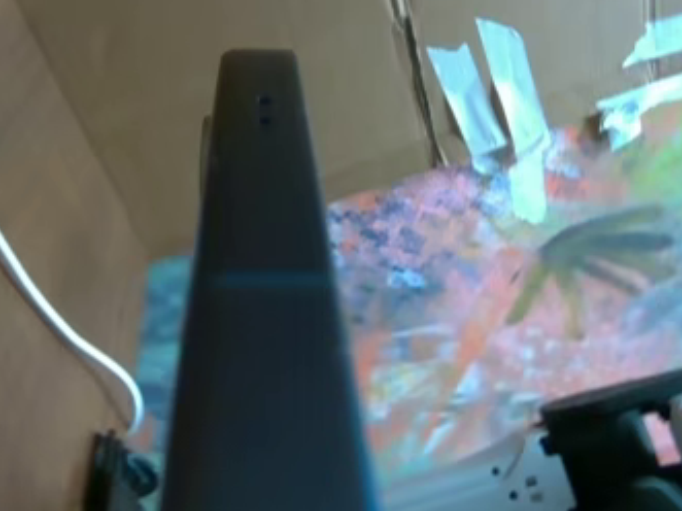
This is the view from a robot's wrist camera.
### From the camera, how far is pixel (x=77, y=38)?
The camera is 79.7 centimeters from pixel (x=77, y=38).

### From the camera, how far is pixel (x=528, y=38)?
The camera is 92.3 centimeters from pixel (x=528, y=38).

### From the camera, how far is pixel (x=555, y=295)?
The camera is 117.8 centimeters from pixel (x=555, y=295).

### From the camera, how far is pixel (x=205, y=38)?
The camera is 83.0 centimeters from pixel (x=205, y=38).

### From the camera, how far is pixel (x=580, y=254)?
The camera is 114.3 centimeters from pixel (x=580, y=254).

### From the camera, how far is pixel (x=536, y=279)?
The camera is 115.1 centimeters from pixel (x=536, y=279).

